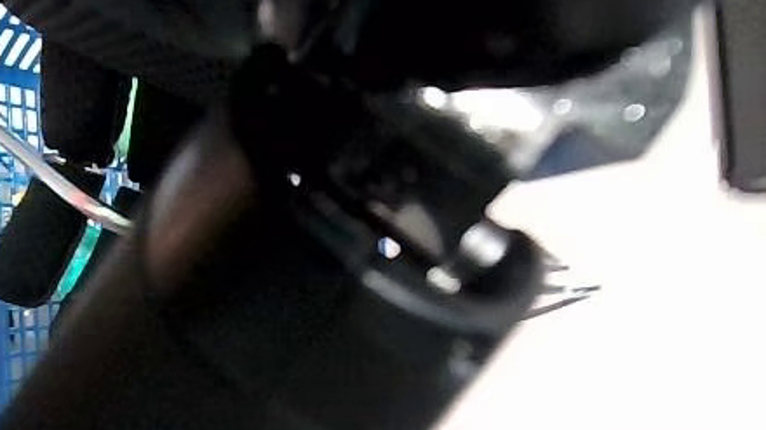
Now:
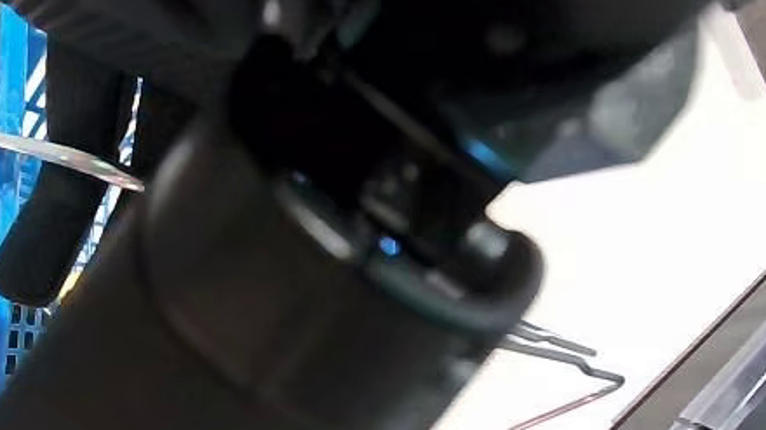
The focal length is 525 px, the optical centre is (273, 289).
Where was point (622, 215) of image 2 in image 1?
[631, 428]
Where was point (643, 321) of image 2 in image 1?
out of view
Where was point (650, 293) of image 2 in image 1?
out of view
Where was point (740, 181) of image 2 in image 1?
out of view
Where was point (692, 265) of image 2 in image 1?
out of view
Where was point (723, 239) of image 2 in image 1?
out of view
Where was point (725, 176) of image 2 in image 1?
out of view
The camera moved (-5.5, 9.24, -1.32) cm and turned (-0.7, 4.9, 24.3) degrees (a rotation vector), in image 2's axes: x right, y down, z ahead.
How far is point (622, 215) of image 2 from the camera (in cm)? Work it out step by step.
In image 1: (631, 428)
Lens distortion: small
Without the rotation = (631, 428) rotated by (0.7, -4.9, -24.3) degrees = (591, 272)
Disparity in y = 272 - 215 = 57 px
Pixels from centre = 272 - 289 = -17 px
Depth = (focal length * move down - pixels from centre * move ahead) / disparity = (525 * 9.24 - (-17) * (-1.32)) / 57 = (4851 - 22.44) / 57 = 4828.56 / 57 = 84.7 cm
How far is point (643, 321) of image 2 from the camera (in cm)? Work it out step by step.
In image 1: out of view, so can't triangulate
Estimated depth ~ 80.2 cm
